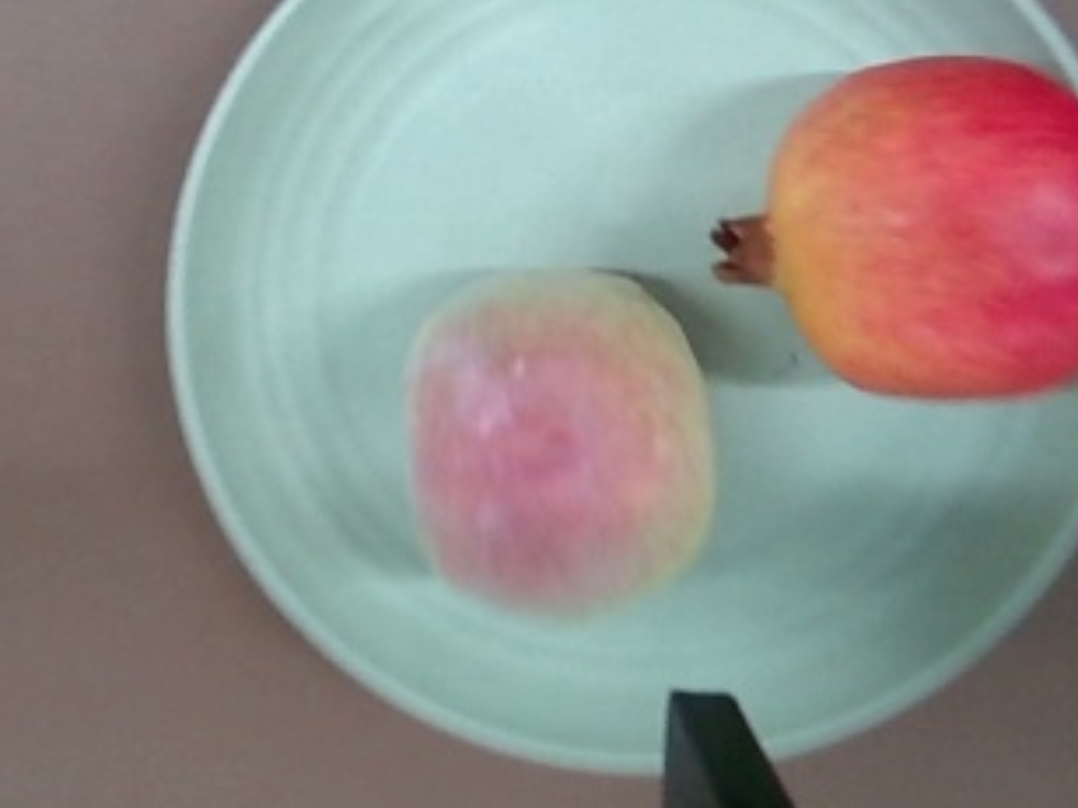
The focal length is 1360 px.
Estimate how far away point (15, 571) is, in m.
0.38
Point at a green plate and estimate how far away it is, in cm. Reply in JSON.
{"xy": [432, 117], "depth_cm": 34.1}
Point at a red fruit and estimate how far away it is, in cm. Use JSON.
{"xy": [957, 229], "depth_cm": 27.0}
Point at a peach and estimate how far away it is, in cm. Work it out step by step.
Position in the image: (558, 438)
Edges: (563, 271), (563, 613)
Apparent size = 613 - 271 = 342 px
True size ≈ 7.7 cm
Distance = focal length * true size / apparent size = 1360 * 7.7 / 342 = 30.6 cm
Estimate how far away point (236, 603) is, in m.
0.37
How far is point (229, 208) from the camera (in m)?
0.33
